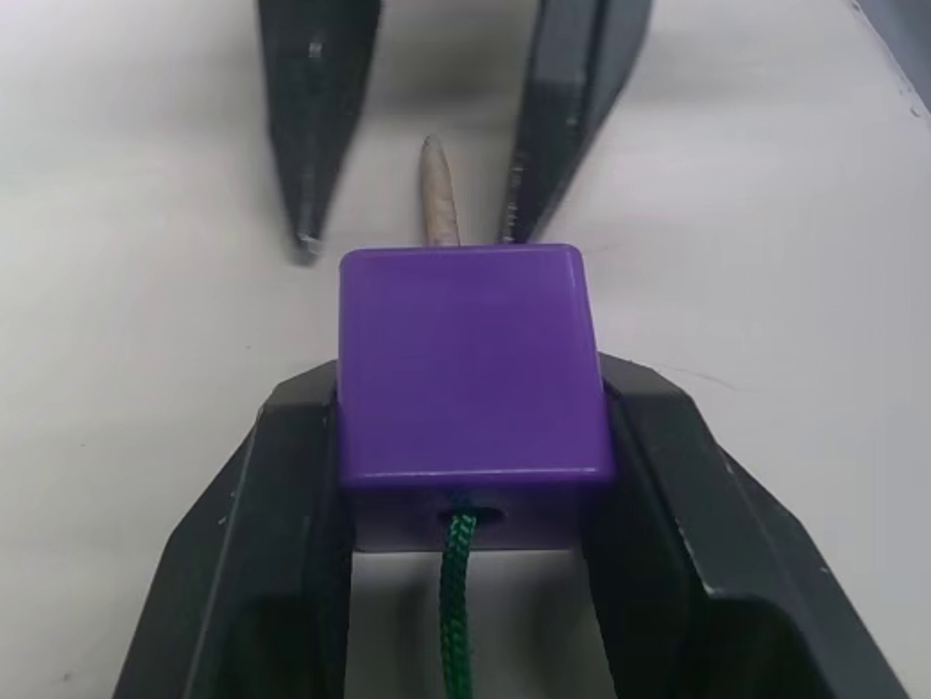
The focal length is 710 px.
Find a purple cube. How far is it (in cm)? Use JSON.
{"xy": [473, 366], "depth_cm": 7.6}
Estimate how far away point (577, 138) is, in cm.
9.8
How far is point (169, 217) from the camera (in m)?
0.12
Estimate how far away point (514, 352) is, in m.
0.08
